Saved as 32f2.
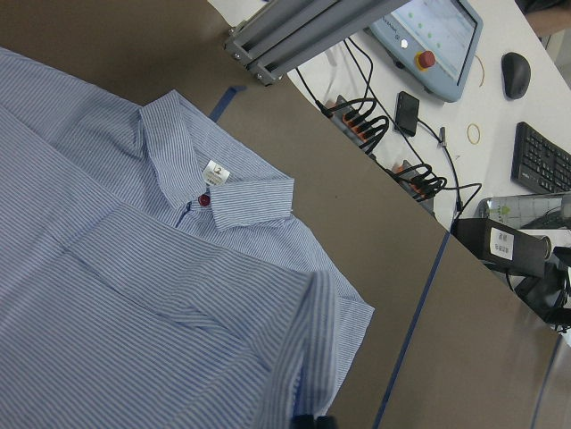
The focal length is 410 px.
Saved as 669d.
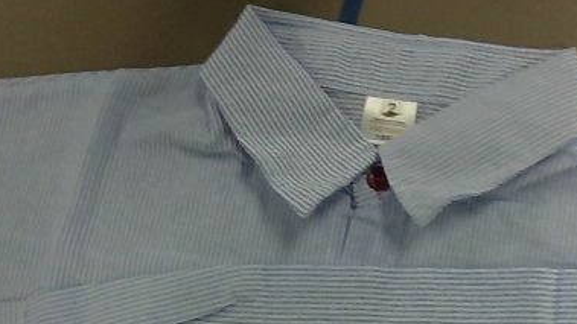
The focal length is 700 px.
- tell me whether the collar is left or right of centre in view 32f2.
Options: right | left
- left
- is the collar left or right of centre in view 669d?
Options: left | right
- right
